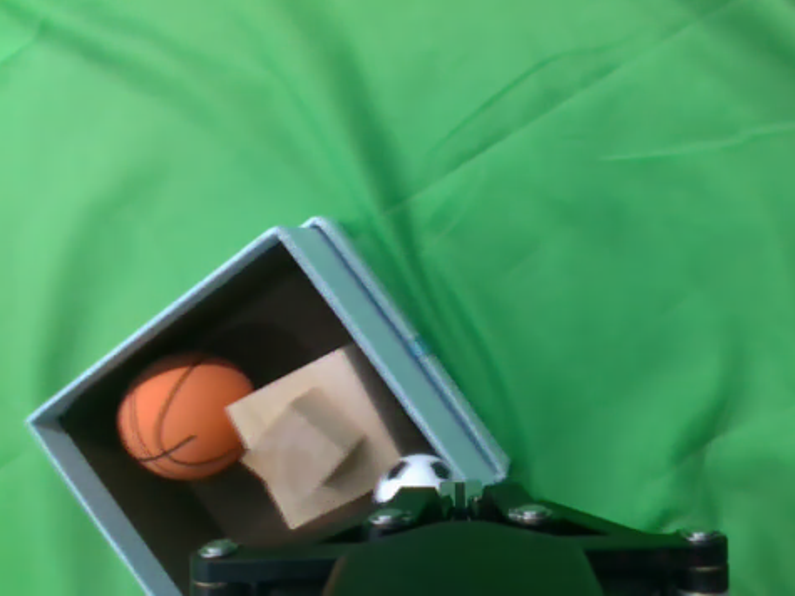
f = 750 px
Would a 2 cm slot accommodate the orange basketball seen at (176,429) widthwise? Reply YES or NO. Answer: NO
closer to camera: the orange basketball seen at (176,429) or the box seen at (292,302)? Answer: the orange basketball
